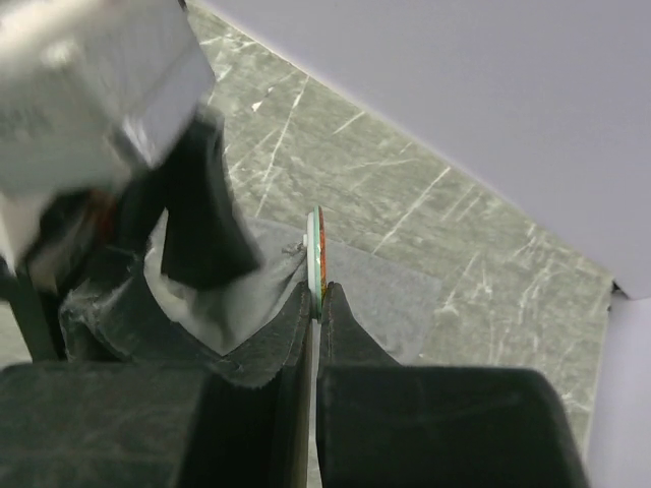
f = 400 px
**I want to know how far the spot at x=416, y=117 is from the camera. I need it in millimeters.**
roughly 550 mm

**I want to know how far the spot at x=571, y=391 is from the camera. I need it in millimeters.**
roughly 545 mm

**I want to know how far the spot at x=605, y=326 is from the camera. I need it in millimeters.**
roughly 599 mm

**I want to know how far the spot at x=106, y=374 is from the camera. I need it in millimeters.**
roughly 34 mm

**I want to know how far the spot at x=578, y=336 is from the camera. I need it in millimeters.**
roughly 576 mm

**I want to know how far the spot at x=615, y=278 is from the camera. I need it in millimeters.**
roughly 630 mm

